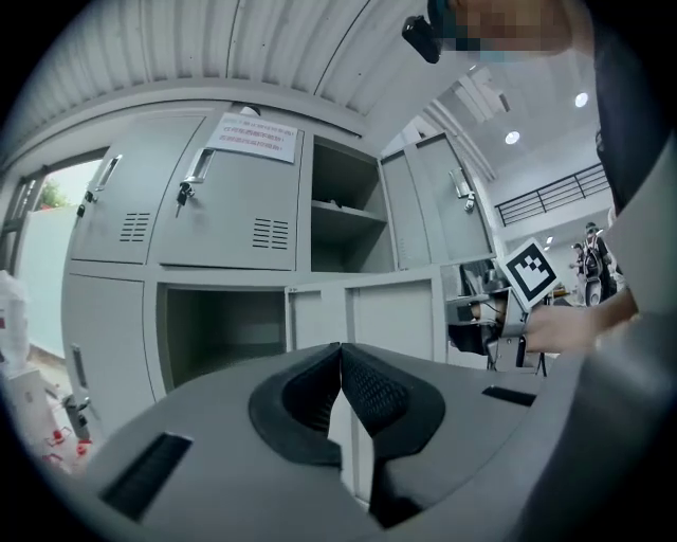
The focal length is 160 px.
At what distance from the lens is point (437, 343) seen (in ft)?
0.417

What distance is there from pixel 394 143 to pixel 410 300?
77.06 inches

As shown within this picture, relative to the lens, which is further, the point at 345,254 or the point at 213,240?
the point at 345,254

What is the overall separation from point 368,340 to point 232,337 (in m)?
0.591

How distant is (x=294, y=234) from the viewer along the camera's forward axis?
32.3cm

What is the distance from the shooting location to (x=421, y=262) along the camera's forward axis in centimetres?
39.8

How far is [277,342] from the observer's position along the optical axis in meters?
0.605

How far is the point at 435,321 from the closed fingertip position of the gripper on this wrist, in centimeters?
8.5

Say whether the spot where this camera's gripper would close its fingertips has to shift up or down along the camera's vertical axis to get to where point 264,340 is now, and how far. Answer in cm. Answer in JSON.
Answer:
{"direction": "down", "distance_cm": 23.5}

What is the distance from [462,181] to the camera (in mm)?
332

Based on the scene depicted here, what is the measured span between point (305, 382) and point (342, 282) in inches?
5.85

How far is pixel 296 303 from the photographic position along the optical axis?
295mm

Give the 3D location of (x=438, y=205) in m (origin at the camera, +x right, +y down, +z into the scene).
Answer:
(0.274, -0.174, 0.379)

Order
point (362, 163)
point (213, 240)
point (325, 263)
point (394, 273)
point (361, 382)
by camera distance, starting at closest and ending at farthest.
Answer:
1. point (361, 382)
2. point (394, 273)
3. point (213, 240)
4. point (362, 163)
5. point (325, 263)

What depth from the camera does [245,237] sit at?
27.5 centimetres

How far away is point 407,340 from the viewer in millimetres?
155

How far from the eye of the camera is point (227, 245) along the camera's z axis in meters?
0.256

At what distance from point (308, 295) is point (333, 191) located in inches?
22.64

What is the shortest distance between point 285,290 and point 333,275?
107 millimetres

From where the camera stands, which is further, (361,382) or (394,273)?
(394,273)

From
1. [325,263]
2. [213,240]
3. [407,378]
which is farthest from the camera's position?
[325,263]

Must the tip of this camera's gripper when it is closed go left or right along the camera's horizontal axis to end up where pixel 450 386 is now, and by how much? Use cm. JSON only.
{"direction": "right", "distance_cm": 4.0}

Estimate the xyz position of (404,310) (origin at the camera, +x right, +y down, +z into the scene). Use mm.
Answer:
(71, 44, 162)

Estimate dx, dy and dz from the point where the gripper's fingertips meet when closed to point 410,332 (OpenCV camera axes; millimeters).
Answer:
(69, 14, 44)

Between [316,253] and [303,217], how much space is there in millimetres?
414

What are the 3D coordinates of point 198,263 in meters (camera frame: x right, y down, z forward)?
(-0.246, -0.011, 0.227)

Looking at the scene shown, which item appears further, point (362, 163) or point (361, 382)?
point (362, 163)
